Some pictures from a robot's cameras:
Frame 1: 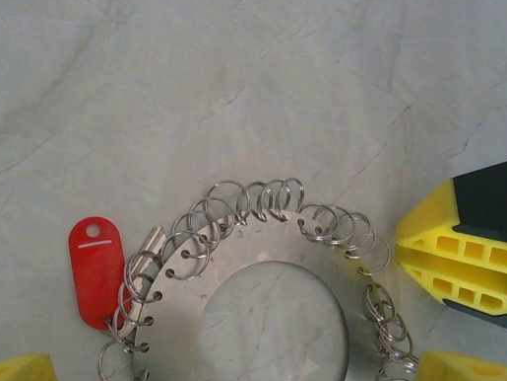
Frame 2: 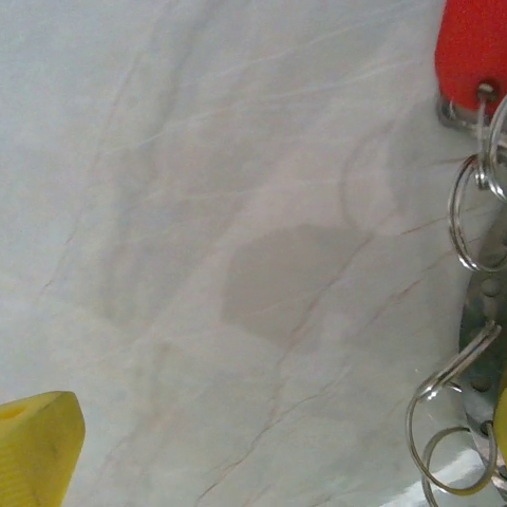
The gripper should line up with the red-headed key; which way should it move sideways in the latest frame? right
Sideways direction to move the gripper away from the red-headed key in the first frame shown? right
